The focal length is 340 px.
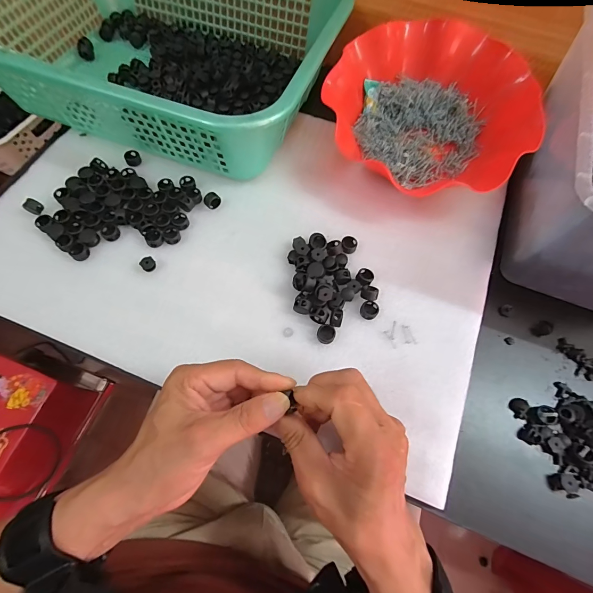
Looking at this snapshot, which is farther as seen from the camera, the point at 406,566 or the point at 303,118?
the point at 303,118

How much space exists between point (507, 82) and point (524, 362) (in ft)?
1.033

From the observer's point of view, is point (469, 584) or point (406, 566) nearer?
point (406, 566)

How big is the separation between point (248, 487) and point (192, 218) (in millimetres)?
359

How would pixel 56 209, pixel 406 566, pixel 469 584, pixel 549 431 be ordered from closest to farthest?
1. pixel 406 566
2. pixel 549 431
3. pixel 56 209
4. pixel 469 584

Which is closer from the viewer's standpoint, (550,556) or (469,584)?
(550,556)

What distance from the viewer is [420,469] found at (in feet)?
0.910

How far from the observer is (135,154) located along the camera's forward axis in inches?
15.49

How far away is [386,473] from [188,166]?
362 mm

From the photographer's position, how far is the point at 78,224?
34.9cm

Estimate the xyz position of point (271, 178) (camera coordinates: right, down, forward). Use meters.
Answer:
(-0.029, -0.137, 0.390)

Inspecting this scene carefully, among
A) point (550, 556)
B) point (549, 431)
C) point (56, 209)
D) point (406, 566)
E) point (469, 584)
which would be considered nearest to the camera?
point (406, 566)

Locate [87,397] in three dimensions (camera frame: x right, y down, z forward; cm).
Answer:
(-36.2, 17.5, 57.9)

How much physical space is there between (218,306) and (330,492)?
0.630 feet

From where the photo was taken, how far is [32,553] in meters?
0.209

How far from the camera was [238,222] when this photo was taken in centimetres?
36.9

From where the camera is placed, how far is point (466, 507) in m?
0.273

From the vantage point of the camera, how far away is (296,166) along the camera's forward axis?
1.308 ft

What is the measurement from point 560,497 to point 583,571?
5.0 centimetres

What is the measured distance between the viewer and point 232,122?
29.2 cm

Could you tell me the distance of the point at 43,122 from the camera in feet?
1.940

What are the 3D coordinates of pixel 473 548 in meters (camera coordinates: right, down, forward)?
(0.485, 0.691, 0.920)

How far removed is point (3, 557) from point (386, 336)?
1.040ft
